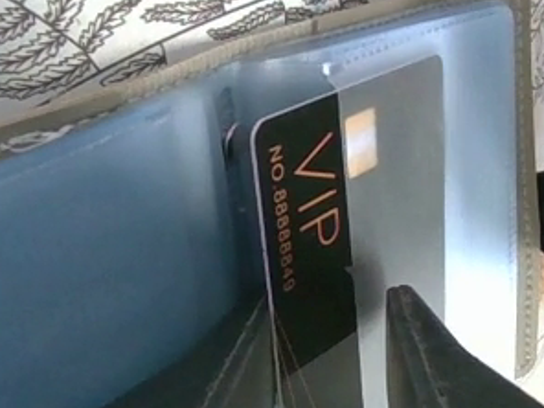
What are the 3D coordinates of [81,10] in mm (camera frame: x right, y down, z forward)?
(-27, -28, 118)

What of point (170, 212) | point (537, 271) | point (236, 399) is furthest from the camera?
point (537, 271)

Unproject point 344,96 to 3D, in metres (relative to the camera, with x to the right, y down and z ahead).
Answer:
(0.013, -0.019, 0.138)

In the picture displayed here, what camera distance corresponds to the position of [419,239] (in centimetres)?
16.0

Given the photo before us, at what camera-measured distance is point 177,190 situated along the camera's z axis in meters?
0.12

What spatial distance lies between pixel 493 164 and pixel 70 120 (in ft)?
0.30

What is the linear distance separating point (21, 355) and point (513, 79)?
112 millimetres

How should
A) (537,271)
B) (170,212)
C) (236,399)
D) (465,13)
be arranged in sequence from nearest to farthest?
1. (236,399)
2. (170,212)
3. (465,13)
4. (537,271)

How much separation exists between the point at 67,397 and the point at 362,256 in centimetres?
6.0

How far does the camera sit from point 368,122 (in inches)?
5.62

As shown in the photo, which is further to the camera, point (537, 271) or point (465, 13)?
point (537, 271)

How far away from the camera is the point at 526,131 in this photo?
0.17 meters

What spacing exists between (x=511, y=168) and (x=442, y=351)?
0.08 meters

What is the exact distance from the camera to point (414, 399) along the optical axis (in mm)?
92

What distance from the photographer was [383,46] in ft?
0.47

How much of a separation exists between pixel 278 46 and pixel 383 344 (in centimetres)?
6.3

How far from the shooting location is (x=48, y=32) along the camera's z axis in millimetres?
116

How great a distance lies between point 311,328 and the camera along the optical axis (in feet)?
0.47

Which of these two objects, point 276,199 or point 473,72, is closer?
point 276,199

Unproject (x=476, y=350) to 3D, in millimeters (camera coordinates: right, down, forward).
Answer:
(48, 34, 182)

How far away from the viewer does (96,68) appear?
0.400 ft

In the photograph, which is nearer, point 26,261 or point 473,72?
point 26,261

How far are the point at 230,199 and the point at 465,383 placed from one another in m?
0.06
